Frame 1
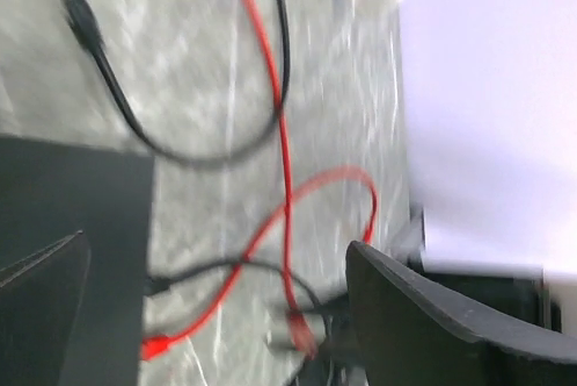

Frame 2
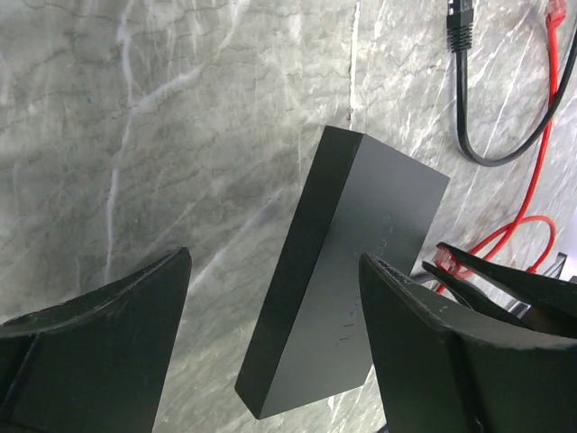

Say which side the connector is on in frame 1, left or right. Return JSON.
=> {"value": "left"}
